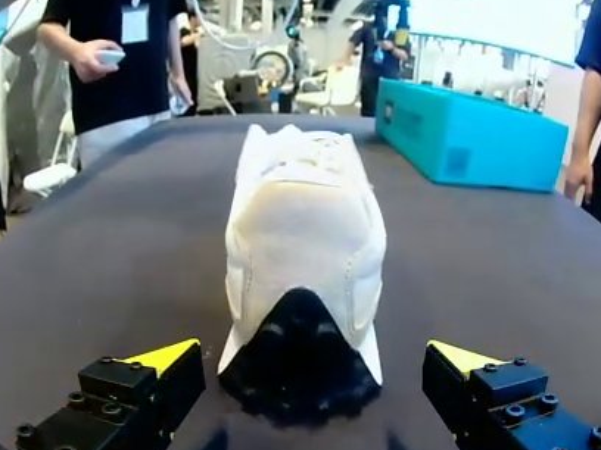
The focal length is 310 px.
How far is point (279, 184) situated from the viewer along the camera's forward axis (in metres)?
0.111

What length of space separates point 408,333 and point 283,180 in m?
0.149

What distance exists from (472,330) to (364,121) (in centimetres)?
79.8

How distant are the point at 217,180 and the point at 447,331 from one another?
0.360 metres

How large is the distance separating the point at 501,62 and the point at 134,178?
6053 millimetres

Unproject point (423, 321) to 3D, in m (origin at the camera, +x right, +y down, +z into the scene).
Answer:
(0.089, 0.070, 0.206)

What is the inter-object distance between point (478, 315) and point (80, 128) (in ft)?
3.175

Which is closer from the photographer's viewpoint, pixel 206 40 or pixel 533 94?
pixel 206 40

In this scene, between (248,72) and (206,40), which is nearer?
(248,72)

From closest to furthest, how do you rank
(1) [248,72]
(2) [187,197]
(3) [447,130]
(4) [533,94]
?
1. (2) [187,197]
2. (3) [447,130]
3. (1) [248,72]
4. (4) [533,94]

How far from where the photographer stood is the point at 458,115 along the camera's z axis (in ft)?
1.304

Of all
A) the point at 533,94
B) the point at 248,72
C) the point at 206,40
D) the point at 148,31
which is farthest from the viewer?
the point at 533,94

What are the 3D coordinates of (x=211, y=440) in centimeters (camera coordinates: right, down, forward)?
(-4.8, 11.1, 12.8)

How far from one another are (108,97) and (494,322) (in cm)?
94.4

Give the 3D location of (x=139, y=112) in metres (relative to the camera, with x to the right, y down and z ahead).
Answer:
(-0.477, -0.333, 0.784)

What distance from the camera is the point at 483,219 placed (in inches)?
13.83

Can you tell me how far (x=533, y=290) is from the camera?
0.228 m

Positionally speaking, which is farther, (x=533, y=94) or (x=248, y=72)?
(x=533, y=94)

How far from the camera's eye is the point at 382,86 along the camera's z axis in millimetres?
675

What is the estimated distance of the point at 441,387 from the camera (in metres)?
0.088

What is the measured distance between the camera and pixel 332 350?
120mm

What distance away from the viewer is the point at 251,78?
255.5 cm

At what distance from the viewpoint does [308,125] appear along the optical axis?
2.615 feet
